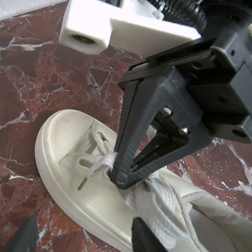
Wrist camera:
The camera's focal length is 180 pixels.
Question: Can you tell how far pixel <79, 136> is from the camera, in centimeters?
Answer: 19.2

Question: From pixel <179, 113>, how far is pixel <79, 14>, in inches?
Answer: 3.6

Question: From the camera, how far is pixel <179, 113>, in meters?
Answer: 0.139

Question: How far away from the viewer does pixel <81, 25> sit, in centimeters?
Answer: 10.1

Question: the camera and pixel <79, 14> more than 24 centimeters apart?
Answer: no

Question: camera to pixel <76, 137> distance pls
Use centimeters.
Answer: 19.0

